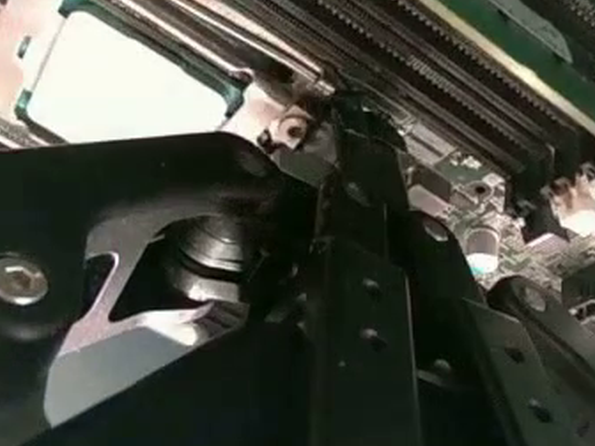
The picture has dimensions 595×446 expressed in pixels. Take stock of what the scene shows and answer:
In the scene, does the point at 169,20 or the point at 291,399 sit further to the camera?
the point at 169,20

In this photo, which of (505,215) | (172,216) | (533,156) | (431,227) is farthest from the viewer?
(505,215)

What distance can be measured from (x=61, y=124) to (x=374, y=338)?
0.115 meters

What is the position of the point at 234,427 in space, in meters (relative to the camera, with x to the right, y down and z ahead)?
(-0.006, 0.020, 0.071)

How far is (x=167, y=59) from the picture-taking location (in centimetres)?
14.6

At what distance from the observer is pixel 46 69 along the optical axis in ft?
0.511

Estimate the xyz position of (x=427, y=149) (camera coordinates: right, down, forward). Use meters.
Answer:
(0.030, -0.017, 0.159)

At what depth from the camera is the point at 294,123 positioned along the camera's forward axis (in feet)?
0.496

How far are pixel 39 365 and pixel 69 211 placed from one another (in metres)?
0.019

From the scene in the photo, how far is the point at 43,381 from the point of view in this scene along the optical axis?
7.4 cm

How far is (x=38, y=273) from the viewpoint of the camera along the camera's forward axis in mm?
73

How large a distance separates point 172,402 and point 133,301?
35mm

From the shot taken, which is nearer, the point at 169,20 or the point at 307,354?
the point at 307,354

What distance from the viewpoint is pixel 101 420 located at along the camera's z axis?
2.60 inches

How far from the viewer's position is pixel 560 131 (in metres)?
0.142

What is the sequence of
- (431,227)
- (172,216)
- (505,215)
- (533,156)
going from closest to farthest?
(172,216), (431,227), (533,156), (505,215)

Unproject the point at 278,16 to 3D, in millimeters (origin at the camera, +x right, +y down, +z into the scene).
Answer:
(-4, -41, 137)

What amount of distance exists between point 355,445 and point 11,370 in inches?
1.33

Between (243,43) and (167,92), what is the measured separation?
0.83 inches

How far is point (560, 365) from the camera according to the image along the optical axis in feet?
0.346

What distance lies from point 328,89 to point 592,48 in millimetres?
52

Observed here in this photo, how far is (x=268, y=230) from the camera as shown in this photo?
11.6 cm

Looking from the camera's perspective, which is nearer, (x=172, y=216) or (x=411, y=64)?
(x=172, y=216)
